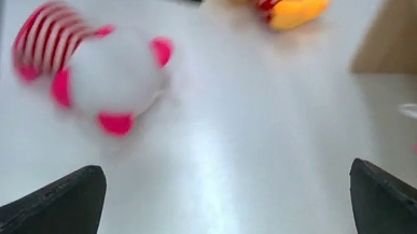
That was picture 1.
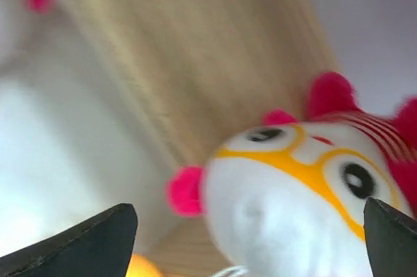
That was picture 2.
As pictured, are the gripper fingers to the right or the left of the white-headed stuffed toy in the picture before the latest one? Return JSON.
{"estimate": "right"}
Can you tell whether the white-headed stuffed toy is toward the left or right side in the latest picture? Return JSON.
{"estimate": "right"}
